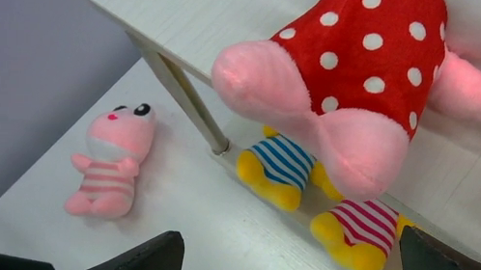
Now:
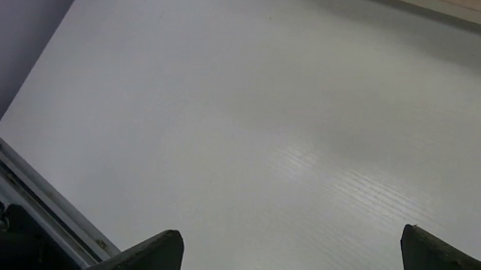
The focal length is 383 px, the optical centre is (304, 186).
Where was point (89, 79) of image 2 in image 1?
[65, 222]
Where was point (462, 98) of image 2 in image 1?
out of view
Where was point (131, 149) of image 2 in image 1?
out of view
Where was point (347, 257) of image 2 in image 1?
out of view
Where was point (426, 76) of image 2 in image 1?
out of view
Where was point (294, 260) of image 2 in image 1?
out of view
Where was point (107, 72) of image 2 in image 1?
[86, 222]
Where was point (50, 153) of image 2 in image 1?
out of view
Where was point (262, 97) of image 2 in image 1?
out of view
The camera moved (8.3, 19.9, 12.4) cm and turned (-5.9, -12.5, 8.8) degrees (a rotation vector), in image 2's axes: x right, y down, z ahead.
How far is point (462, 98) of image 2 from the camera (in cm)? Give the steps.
In image 1: out of view, so can't triangulate
Estimated depth ≈ 35.4 cm
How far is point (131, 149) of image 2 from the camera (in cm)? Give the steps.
In image 1: out of view, so can't triangulate
Estimated depth ≈ 49.6 cm
